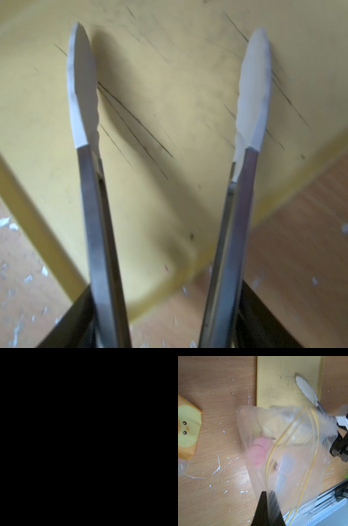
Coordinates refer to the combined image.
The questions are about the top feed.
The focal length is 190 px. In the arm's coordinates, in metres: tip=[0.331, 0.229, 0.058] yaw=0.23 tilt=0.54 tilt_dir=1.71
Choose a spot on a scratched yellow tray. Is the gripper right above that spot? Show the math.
Scratched yellow tray: at (166, 90)
Going straight down, the gripper lands at: (159, 253)
Gap right in the image ≈ 0.003 m
Gap up in the image ≈ 0.111 m
Image right, in the arm's axes = (cos(yaw), sin(yaw)) = (cos(0.23), sin(0.23)) = (0.974, 0.228)
Image up, in the arm's axes = (-sin(yaw), cos(yaw)) = (-0.228, 0.974)
Move = gap right × image right + gap up × image up = 0.003 × (0.974, 0.228) + 0.111 × (-0.228, 0.974) = (-0.022, 0.109) m
Goal = tip + move = (0.331, 0.229) + (-0.022, 0.109) = (0.309, 0.338) m
Length of the move = √((-0.022)² + 0.109²) = 0.111 m
Lined up (within 0.02 m)? 0.111 ≥ 0.02, so no
